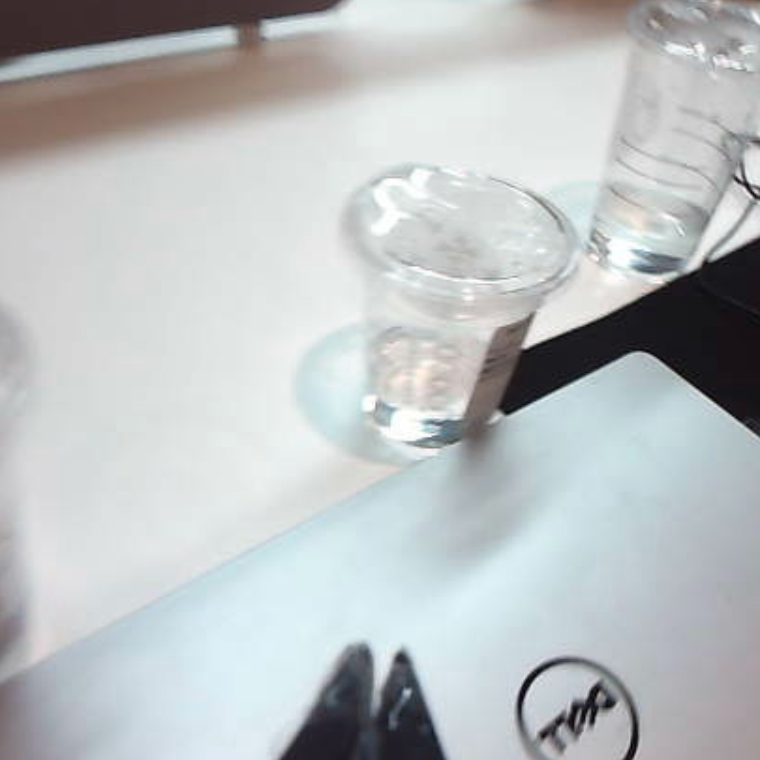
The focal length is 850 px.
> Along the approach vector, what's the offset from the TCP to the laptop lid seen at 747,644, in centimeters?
15.2 centimeters in the pointing direction.
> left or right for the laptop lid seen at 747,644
The laptop lid seen at 747,644? right.
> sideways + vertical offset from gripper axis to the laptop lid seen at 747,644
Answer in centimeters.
It's 11.0 centimeters to the right and 16.3 centimeters down in the gripper's frame.
